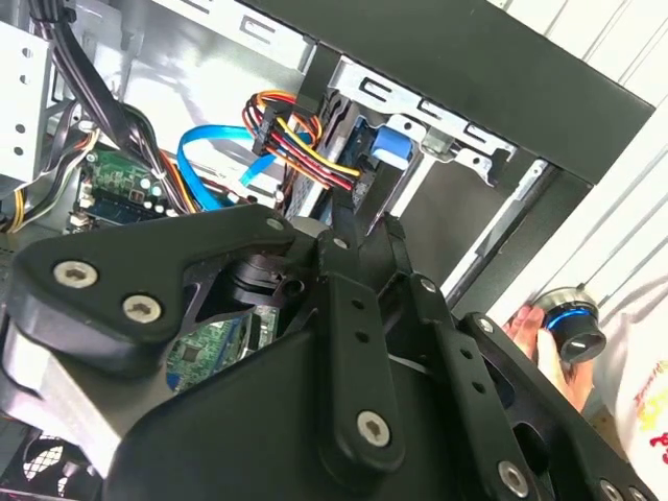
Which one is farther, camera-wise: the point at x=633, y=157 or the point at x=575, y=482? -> The point at x=633, y=157
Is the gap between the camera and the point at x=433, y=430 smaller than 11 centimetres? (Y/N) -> Y
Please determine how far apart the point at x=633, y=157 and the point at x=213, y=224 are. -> Around 39.8 centimetres
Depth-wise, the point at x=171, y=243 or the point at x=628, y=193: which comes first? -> The point at x=171, y=243
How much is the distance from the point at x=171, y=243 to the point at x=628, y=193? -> Around 42.8 centimetres
